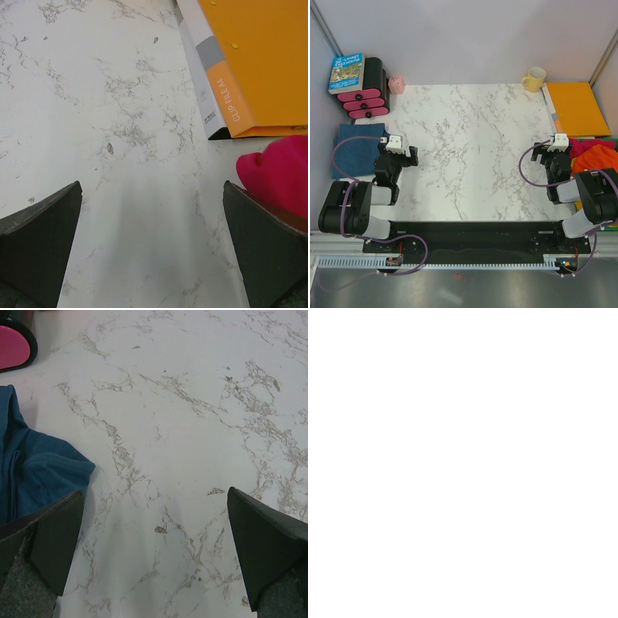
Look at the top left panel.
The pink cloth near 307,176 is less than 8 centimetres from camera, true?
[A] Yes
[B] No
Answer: B
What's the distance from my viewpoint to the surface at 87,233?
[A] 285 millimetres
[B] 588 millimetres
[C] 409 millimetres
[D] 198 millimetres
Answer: D
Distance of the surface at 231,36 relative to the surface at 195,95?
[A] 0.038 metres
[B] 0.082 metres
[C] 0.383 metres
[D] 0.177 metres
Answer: B
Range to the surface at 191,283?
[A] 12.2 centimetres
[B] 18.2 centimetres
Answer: B
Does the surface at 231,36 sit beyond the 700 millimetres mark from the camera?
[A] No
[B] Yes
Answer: A
